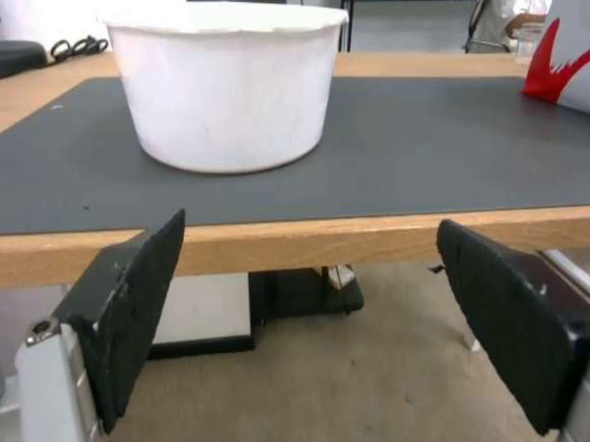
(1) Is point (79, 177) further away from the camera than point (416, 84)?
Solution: no
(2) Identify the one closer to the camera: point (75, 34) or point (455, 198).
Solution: point (455, 198)
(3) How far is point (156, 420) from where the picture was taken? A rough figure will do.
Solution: 0.95 m
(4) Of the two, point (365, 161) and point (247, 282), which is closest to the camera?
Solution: point (365, 161)
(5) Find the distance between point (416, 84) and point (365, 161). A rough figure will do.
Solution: 0.32 m
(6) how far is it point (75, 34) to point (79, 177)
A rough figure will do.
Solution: 0.62 m
